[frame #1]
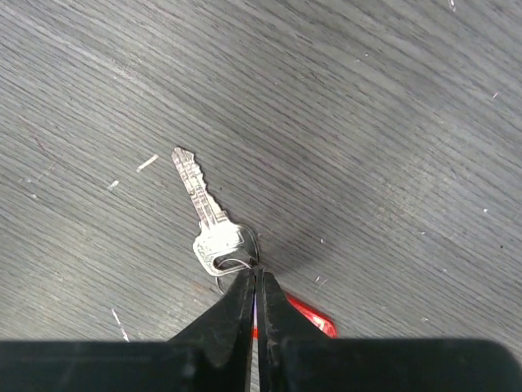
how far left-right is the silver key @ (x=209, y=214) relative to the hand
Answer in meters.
left: 0.017 m
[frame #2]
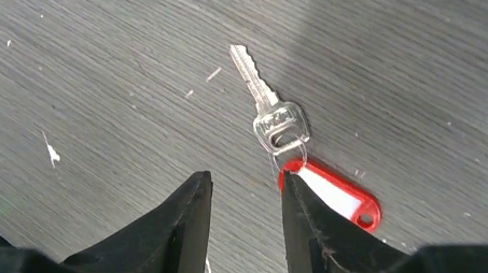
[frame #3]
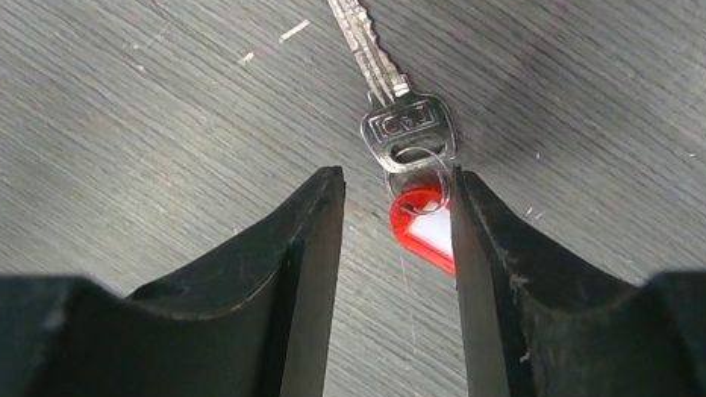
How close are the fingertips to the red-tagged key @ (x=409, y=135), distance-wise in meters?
roughly 0.013 m
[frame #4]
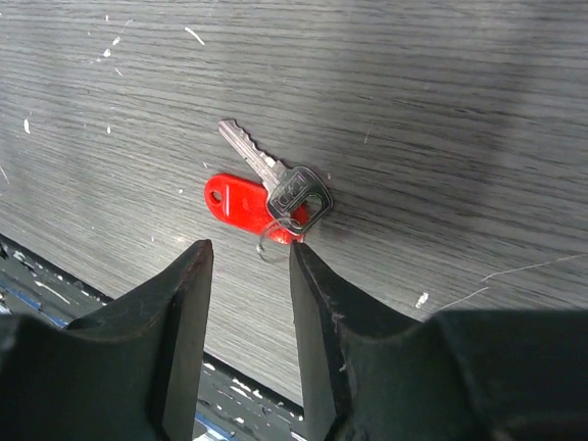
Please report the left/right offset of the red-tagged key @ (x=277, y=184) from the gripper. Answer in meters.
right: 0.010 m
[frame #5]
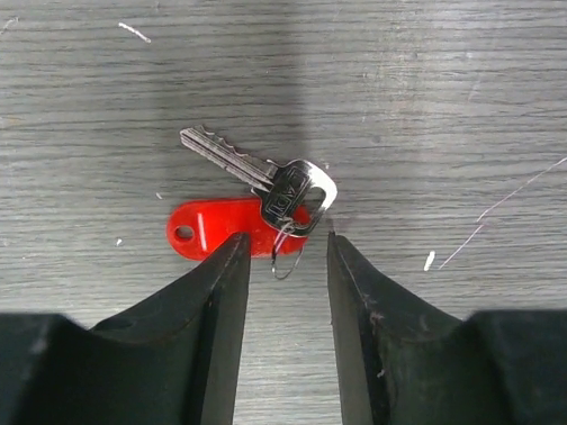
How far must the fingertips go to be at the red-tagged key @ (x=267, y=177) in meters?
roughly 0.024 m
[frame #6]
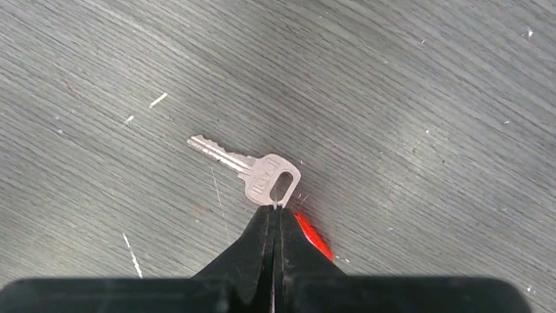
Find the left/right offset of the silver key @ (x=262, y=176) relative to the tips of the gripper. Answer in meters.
left: 0.006 m
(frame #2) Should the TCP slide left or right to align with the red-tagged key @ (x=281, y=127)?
right
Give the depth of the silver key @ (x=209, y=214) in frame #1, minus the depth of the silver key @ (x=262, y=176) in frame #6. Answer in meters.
-0.033 m
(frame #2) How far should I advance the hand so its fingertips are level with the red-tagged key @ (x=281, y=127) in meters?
roughly 0.041 m
